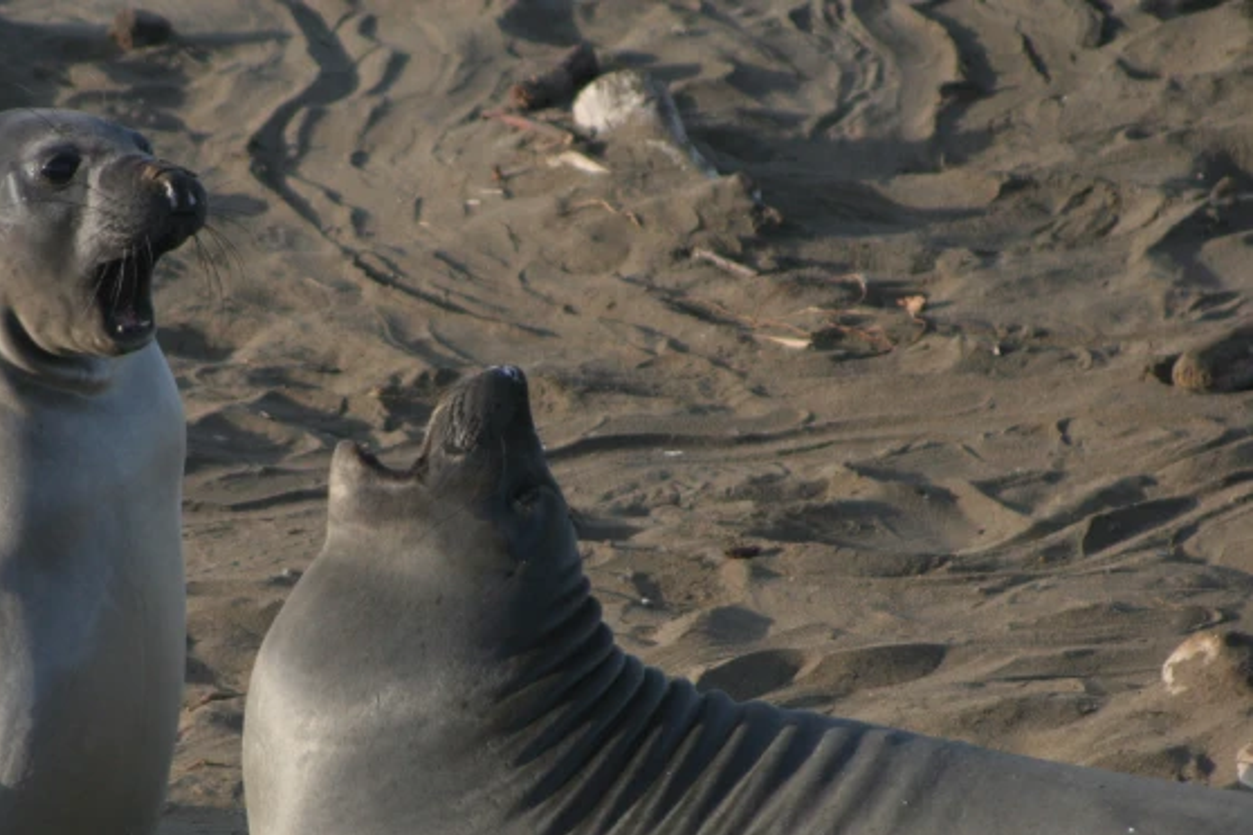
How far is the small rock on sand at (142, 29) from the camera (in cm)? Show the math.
Endpoints: (110, 29), (173, 29)
Actual span ≈ 32.6 cm
Span in the image = 173 - 110 = 63 px
Focal length ≈ 4270 px
Depth = focal length * actual span / span in the image = 4270 * 32.6 / 63 = 2209.6 cm
